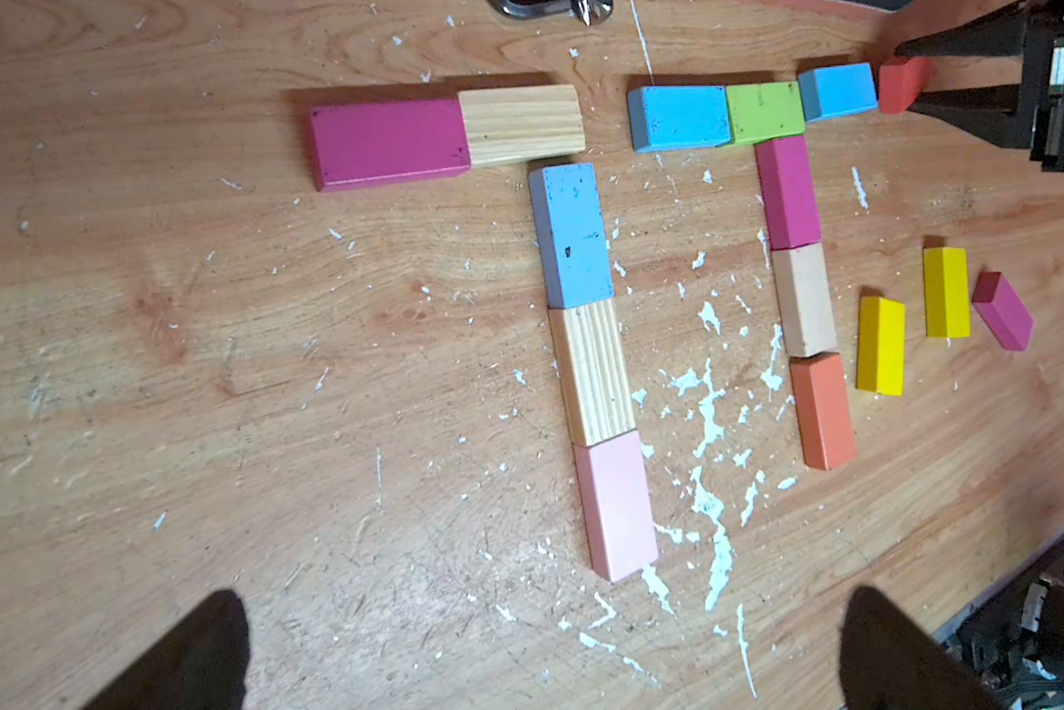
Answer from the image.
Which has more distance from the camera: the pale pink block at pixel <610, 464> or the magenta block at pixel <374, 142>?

The farther one is the pale pink block.

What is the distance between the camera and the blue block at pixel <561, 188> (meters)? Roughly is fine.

About 0.28 m.

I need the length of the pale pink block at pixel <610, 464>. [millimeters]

I'd put the pale pink block at pixel <610, 464> at 61 mm.

